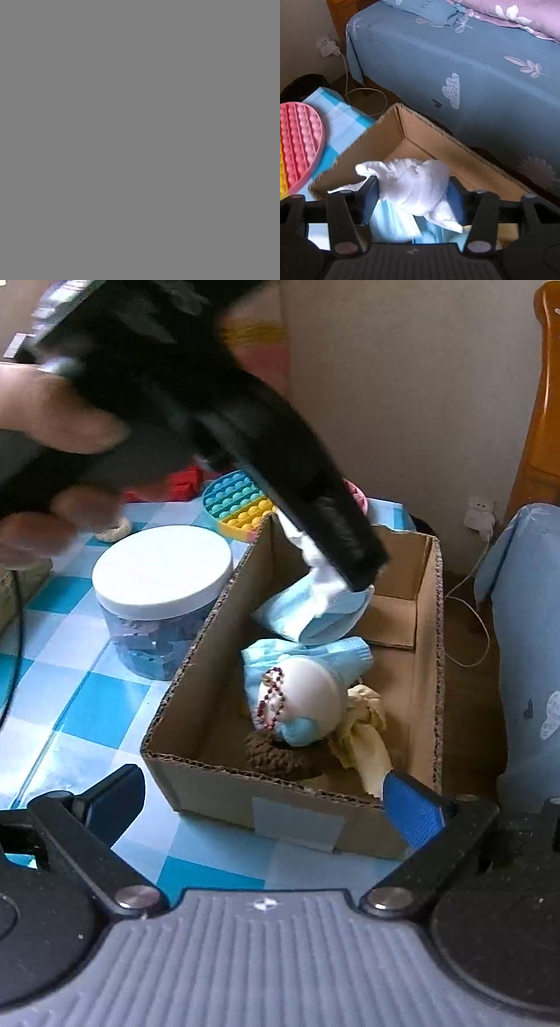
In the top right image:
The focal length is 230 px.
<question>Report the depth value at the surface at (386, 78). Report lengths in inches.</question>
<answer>Approximately 35.7 in</answer>
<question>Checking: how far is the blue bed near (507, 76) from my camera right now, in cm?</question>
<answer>Approximately 53.8 cm</answer>
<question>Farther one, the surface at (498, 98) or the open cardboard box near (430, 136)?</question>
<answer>The surface at (498, 98)</answer>
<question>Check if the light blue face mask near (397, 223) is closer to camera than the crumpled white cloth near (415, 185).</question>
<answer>No</answer>
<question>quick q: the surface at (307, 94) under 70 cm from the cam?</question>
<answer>No</answer>
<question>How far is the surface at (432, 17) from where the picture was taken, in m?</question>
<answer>Approximately 0.723 m</answer>
